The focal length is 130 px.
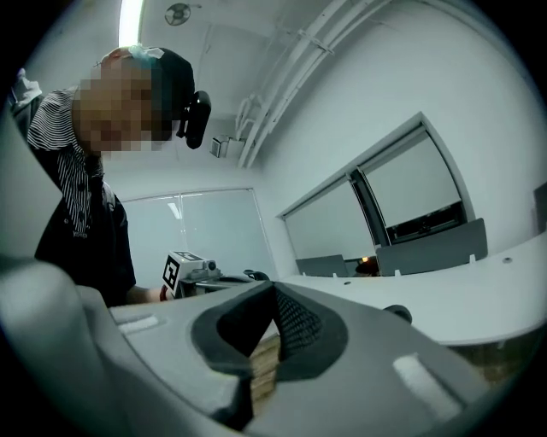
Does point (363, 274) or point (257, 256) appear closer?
point (363, 274)

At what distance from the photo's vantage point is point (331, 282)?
120.8cm

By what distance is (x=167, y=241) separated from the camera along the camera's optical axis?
143.3 cm

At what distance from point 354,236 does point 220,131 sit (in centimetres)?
287.9

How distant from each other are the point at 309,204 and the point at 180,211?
1.853 metres

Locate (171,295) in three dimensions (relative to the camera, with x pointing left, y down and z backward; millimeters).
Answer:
(189, 145, -176)

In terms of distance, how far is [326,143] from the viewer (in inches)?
47.26

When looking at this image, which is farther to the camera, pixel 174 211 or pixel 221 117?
pixel 221 117

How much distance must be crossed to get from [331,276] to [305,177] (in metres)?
1.235

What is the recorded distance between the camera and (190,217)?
166.6cm

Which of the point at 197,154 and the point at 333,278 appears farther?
the point at 197,154

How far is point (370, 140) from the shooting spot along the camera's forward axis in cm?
82.2

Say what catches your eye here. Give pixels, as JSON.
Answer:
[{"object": "table", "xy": [453, 299]}]

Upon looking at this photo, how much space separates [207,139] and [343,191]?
2478 millimetres

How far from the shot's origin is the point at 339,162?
1117 mm

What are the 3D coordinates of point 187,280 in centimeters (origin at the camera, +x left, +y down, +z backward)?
(14.6, 10.7, -17.9)

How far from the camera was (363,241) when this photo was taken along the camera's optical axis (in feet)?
3.732

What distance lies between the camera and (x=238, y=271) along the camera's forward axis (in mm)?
1736
